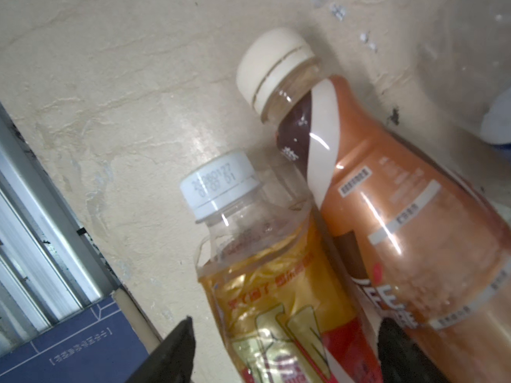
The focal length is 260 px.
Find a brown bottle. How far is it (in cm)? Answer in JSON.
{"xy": [434, 256], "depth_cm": 8.0}
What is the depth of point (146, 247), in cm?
15.2
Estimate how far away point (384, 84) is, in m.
0.120
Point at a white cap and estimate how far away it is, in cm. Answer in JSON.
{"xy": [278, 52], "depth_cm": 9.3}
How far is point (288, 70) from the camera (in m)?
0.093
